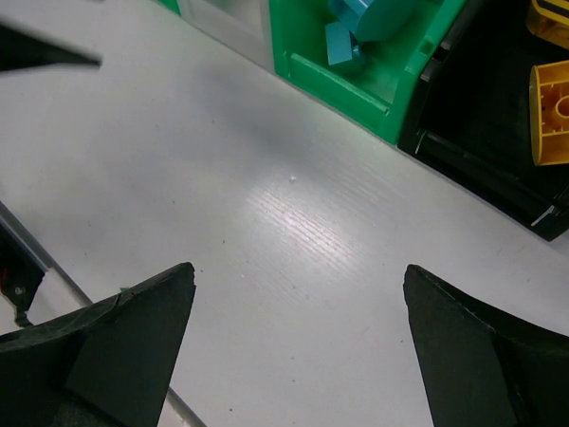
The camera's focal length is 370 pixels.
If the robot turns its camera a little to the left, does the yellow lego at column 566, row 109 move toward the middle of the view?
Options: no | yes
no
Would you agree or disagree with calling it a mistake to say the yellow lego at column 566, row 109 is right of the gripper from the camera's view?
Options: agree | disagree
disagree
